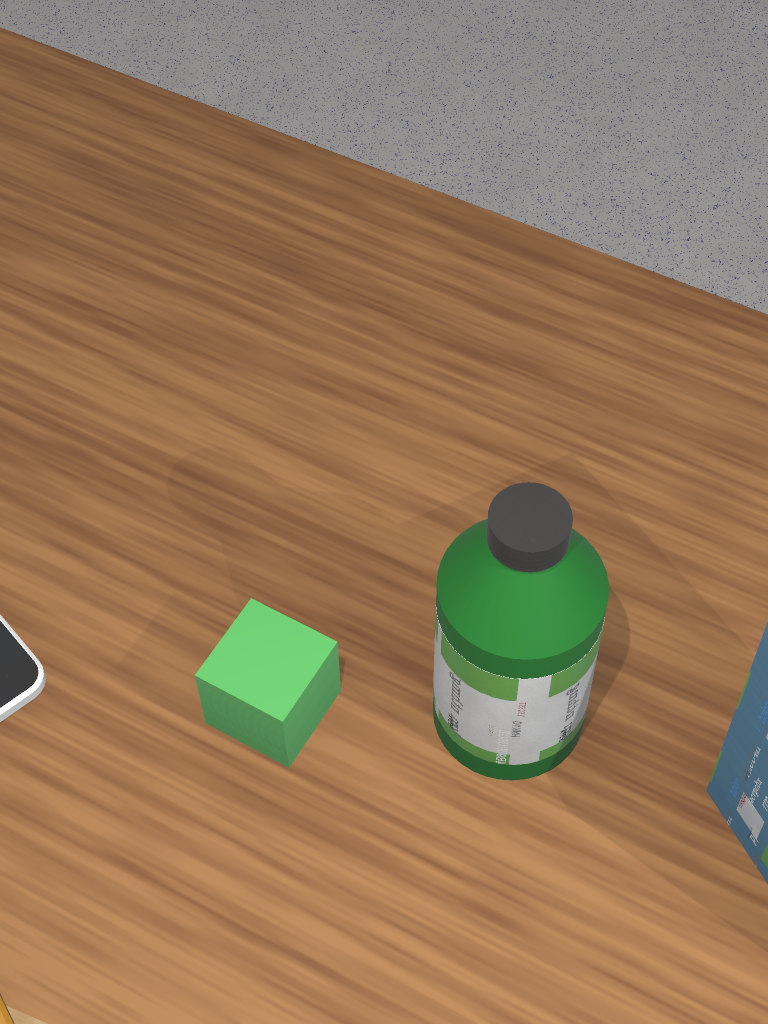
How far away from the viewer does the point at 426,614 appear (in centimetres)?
71.7

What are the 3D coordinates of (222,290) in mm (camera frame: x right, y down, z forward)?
(-83, -114, 828)

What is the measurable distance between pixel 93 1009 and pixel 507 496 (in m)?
0.255

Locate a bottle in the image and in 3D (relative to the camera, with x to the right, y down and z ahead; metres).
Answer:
[517, 635], at (0.048, 0.045, 0.583)

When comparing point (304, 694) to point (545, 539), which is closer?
point (545, 539)

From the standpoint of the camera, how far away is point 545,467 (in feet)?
2.499

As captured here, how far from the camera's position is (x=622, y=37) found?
7.570 ft

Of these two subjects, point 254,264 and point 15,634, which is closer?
point 15,634

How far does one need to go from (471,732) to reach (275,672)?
0.272 feet

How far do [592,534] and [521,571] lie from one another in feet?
0.581

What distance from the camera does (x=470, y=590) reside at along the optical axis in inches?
23.11

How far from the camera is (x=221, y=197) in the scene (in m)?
0.866

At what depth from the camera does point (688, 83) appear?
225.0cm

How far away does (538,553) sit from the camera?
56.0cm

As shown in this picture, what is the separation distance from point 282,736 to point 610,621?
16.0cm

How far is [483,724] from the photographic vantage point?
635mm

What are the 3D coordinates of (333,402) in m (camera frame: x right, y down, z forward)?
(-0.025, -0.054, 0.786)

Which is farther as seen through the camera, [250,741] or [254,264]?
[254,264]
